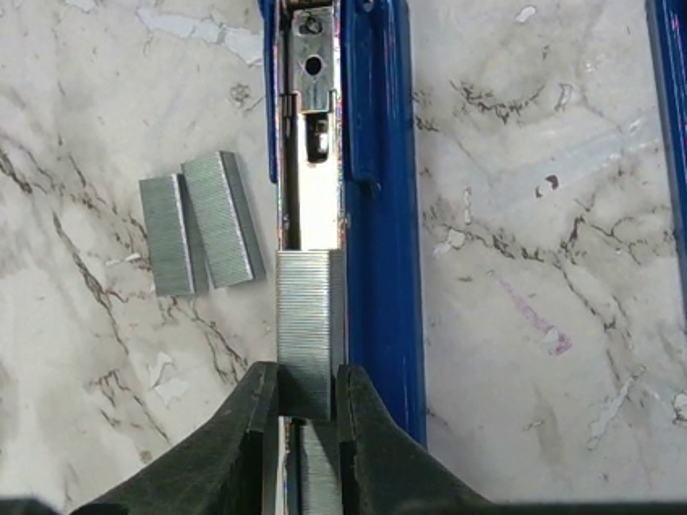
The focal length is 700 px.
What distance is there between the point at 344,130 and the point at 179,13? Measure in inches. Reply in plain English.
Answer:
About 2.8 inches, straight-line.
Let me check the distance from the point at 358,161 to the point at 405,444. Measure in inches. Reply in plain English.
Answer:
Roughly 3.1 inches.
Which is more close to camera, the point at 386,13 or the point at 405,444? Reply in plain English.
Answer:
The point at 405,444, I think.
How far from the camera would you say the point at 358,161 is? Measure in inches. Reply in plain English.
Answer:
I'd say 6.3 inches.
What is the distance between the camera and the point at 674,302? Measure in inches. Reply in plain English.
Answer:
6.4 inches or so.
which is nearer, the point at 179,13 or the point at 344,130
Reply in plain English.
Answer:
The point at 344,130 is closer.
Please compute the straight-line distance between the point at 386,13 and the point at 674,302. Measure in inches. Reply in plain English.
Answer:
~3.7 inches
